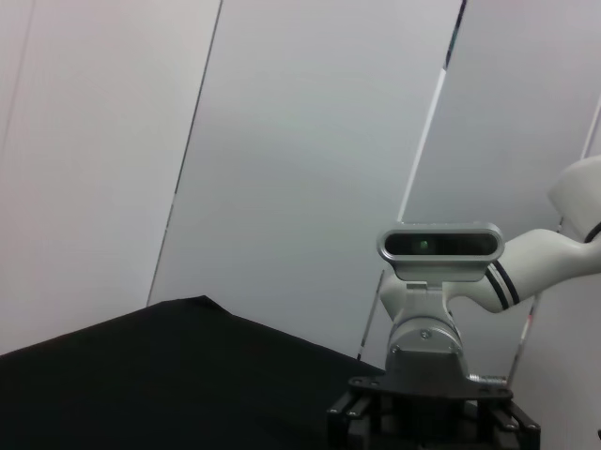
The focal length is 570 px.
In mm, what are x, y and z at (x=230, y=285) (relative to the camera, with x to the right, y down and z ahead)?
(-113, 103, 1017)

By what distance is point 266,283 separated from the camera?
1.006 meters

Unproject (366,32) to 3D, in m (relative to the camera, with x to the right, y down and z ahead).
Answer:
(0.121, -0.327, 0.959)

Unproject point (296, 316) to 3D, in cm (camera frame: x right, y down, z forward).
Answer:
(0.3, 15.6, 100.2)

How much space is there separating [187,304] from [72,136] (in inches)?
14.65

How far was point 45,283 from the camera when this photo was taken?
77.8 cm

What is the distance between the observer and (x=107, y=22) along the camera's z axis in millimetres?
759

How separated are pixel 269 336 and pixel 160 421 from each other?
13.70 inches

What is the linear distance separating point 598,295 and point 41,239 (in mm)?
1206

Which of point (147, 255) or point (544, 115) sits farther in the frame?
point (544, 115)

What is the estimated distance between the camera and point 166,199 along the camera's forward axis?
100.2 centimetres

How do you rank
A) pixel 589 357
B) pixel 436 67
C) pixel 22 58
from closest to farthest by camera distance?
1. pixel 22 58
2. pixel 436 67
3. pixel 589 357

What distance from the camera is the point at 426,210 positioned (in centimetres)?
156.0

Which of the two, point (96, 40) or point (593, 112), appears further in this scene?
point (593, 112)

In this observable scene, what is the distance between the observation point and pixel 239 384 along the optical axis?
745mm

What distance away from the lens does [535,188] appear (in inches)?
58.31

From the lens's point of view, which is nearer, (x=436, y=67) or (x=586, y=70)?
(x=436, y=67)

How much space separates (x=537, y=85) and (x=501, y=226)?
0.373 meters

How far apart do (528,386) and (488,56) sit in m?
0.848

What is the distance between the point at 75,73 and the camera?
0.727 meters

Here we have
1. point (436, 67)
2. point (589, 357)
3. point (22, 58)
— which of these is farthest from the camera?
point (589, 357)

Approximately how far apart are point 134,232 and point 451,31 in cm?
61.2

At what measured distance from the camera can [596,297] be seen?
1.349m
